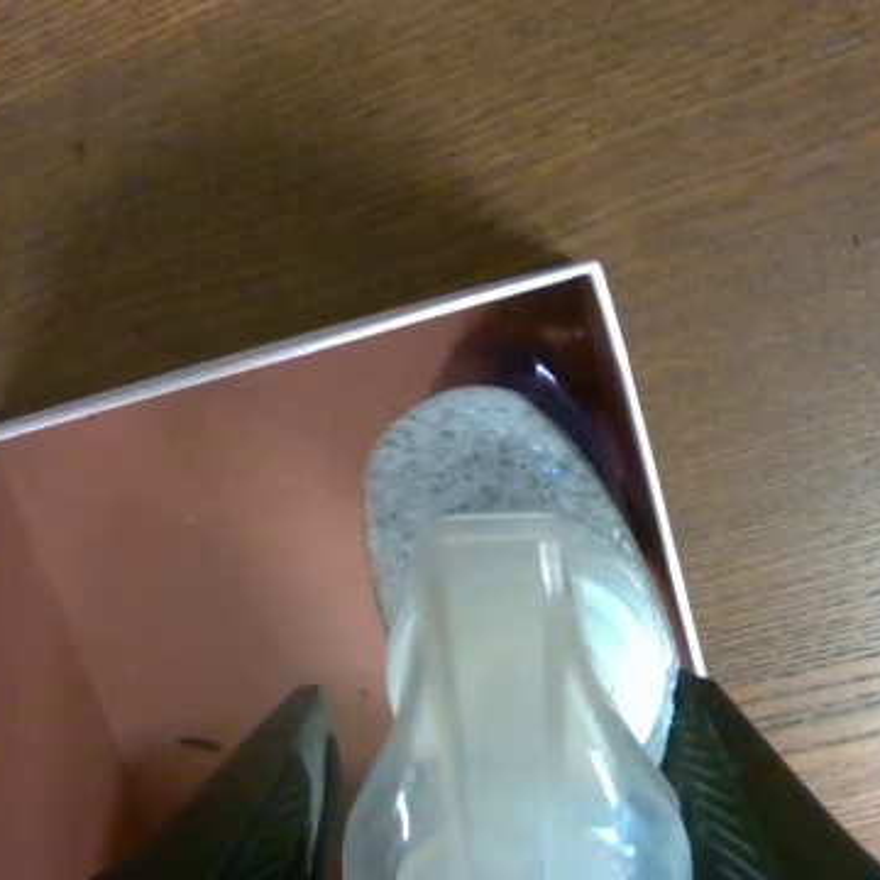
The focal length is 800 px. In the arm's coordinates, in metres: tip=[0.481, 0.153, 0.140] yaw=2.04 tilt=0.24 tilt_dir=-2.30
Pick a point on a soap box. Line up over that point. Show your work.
Soap box: at (42, 600)
Going straight down, the gripper lands at: (513, 456)
Offset right in the picture: about -0.150 m
Offset up in the picture: about -0.051 m
Picture right, in the arm's axes = (cos(yaw), sin(yaw)) = (cos(2.04), sin(2.04)) = (-0.452, 0.892)
Picture up, in the arm's axes = (-sin(yaw), cos(yaw)) = (-0.892, -0.452)
Move = offset right * picture right + offset up * picture up = -0.150 * (-0.452, 0.892) + (-0.051) * (-0.892, -0.452) = (0.113, -0.111) m
New position = tip + move = (0.481, 0.153) + (0.113, -0.111) = (0.594, 0.042) m
Length of the move = sqrt(0.113^2 + (-0.111)^2) = 0.158 m
Lined up to begin with (within 0.02 m)? 0.158 >= 0.02, so no
